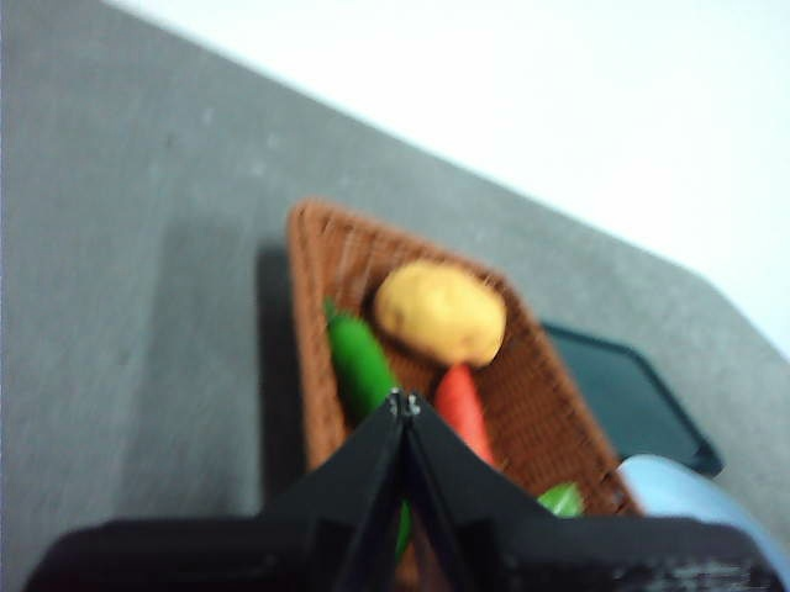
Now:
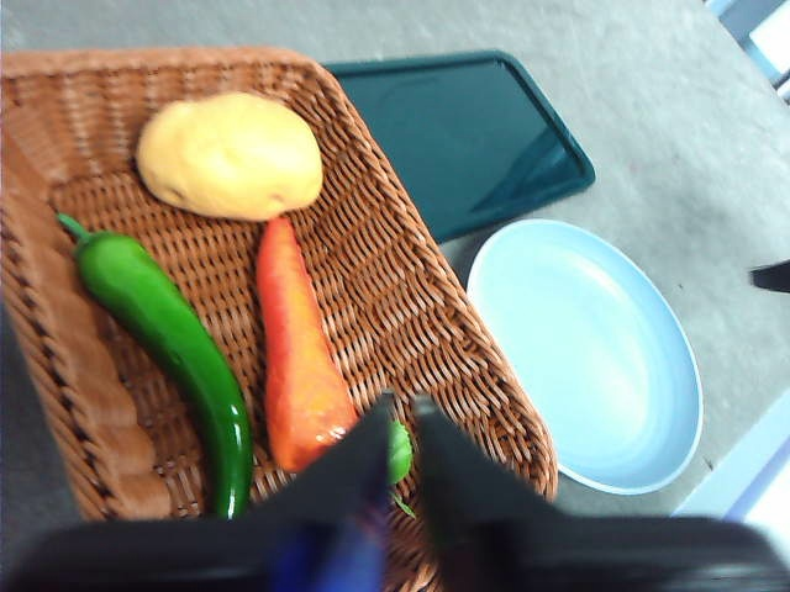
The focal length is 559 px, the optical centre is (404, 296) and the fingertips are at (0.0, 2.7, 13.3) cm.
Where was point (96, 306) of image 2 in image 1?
[329, 363]
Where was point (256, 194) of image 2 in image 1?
[455, 331]
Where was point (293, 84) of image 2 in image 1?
[489, 284]
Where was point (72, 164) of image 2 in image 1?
[327, 288]
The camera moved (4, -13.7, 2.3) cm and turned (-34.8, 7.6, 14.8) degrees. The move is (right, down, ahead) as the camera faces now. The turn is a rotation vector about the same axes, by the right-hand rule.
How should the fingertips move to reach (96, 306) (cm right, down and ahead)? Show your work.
Match in image 1: (329, 363)
Lens distortion: small
With the camera's turn undone = (329, 363) rotated by (34.8, -7.6, -14.8) degrees = (211, 32)
Disparity in y = 32 − 306 = -274 px
Pixels from centre = 32 − 296 = -264 px
Depth = (focal length × move down − pixels from centre × move ahead) / disparity = (559 × (-13.7) − (-264) × 2.3) / (-274) = (-7658.3 − (-607.2)) / (-274) = -7051.1 / (-274) = 25.7 cm
Right of the camera ≈ -14.0 cm
Down from the camera ≈ 0.4 cm
From the fingertips = (right, down, depth) − fingertips = (-14.0, 0.4, 25.7) − (0.0, 2.7, 13.3) = (-14.0, -2.3, 12.4) cm
Between the fingers? no
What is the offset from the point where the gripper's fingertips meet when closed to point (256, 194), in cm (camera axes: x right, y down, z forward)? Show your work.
Match in image 1: (455, 331)
Lens distortion: small
With the camera's turn undone = (455, 331) rotated by (34.8, -7.6, -14.8) degrees = (340, -45)
Disparity in y = -45 − 194 = -239 px
Pixels from centre = -45 − 296 = -341 px
Depth = (focal length × move down − pixels from centre × move ahead) / disparity = (559 × (-13.7) − (-341) × 2.3) / (-239) = (-7658.3 − (-784.3)) / (-239) = -6874 / (-239) = 28.8 cm
Right of the camera = (x − centre x) × depth / focal length = (256 − 404) × 28.8 / 559 = -7.6 cm
Down from the camera = (y − centre y) × depth / focal length = (194 − 296) × 28.8 / 559 = -5.3 cm
From the fingertips = (right, down, depth) − fingertips = (-7.6, -5.3, 28.8) − (0.0, 2.7, 13.3) = (-7.6, -8.0, 15.5) cm
Between the fingers? no
